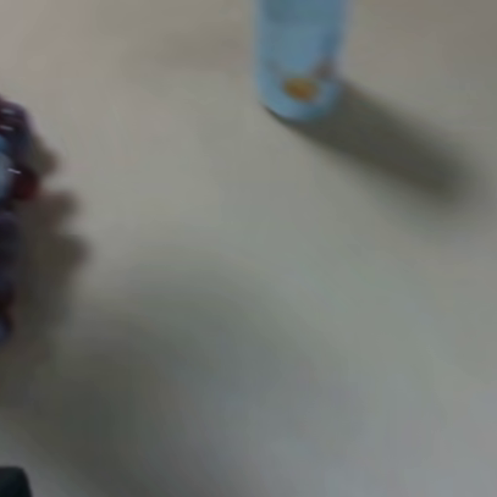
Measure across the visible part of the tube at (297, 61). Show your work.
True span ≈ 4.5 cm
Edge pixels: (255, 61), (336, 61)
Span in pixels = 336 - 255 = 81 px
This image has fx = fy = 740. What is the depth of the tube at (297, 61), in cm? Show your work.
Distance from the camera = focal length · true span / span in pixels = 740 · 4.5 / 81 = 41.1 cm
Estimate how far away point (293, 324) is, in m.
0.396
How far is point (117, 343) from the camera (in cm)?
38.3
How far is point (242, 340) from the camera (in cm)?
38.9
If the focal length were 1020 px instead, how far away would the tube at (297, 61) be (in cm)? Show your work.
Distance from the camera = focal length · true span / span in pixels = 1020 · 4.5 / 81 = 56.7 cm
